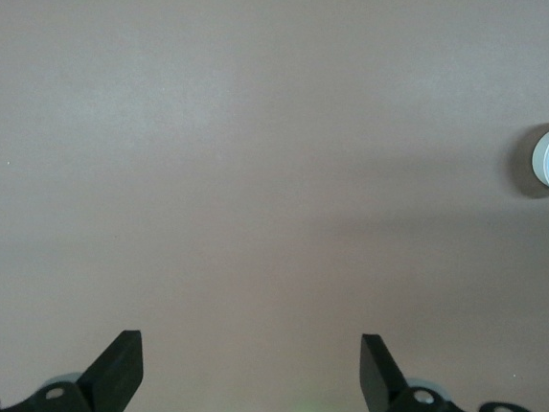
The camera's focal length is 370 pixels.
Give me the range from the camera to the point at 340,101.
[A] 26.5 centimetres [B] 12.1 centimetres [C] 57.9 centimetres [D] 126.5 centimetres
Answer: C
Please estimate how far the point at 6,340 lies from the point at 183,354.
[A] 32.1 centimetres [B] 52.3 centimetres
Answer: A
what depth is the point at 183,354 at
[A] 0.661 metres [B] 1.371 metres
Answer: A
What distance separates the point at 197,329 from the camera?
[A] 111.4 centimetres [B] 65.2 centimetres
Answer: B
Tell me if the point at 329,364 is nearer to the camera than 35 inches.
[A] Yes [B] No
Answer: A
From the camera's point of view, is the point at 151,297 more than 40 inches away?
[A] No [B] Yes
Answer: A
